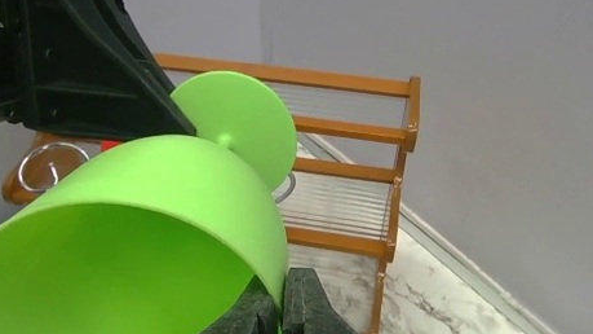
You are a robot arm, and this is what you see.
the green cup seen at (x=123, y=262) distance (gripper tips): 6.3 cm
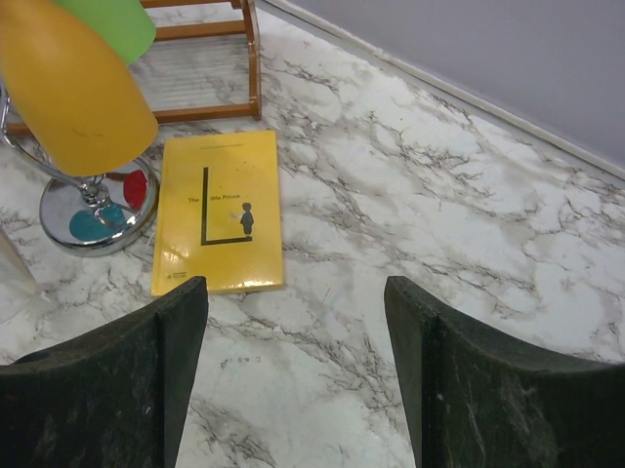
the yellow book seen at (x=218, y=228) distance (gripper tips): 32.4 cm
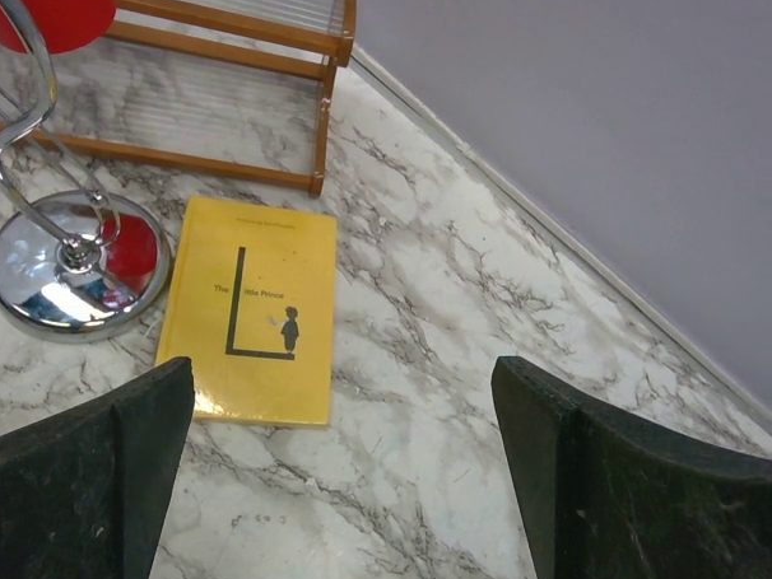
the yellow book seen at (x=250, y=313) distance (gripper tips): 31.9 cm
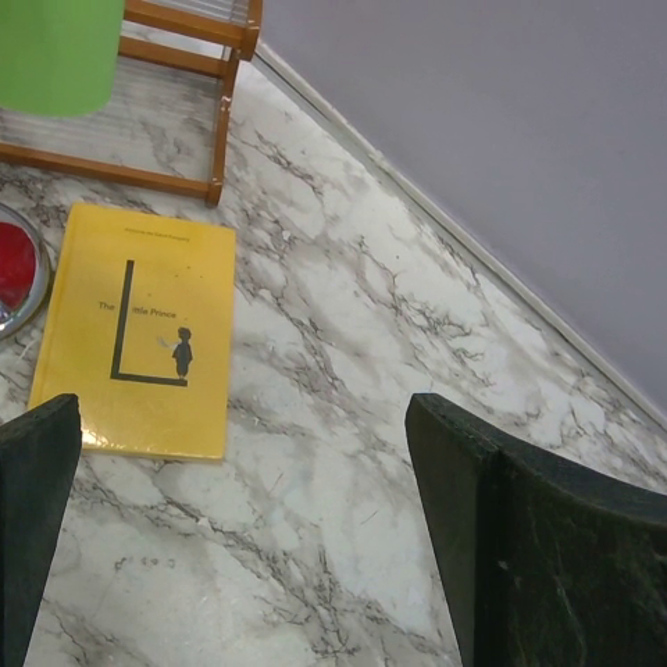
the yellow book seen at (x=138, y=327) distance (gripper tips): 31.5 cm
